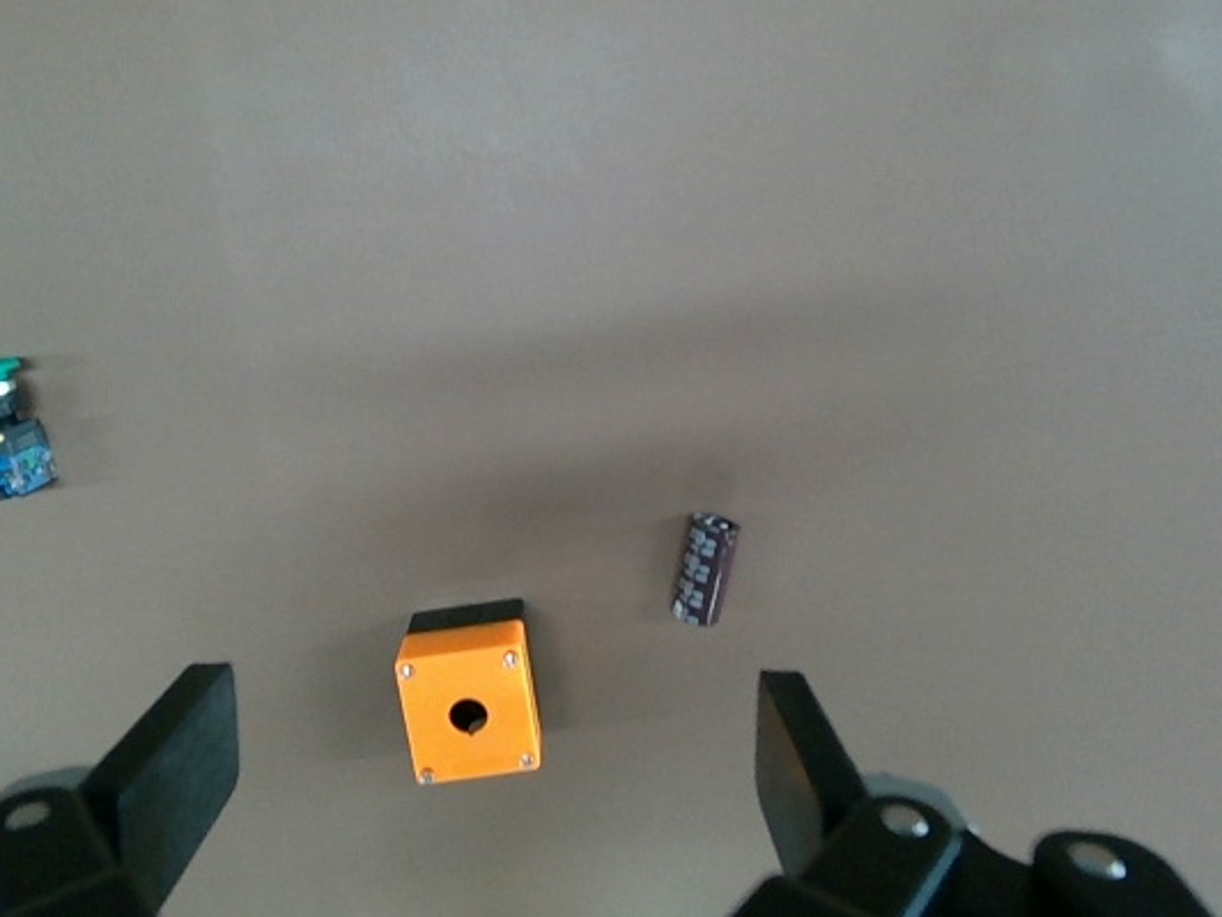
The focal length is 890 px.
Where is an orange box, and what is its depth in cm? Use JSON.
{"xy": [467, 695], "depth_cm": 49.8}
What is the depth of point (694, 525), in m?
0.54
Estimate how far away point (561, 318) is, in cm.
52.3
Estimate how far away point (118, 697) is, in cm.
56.0
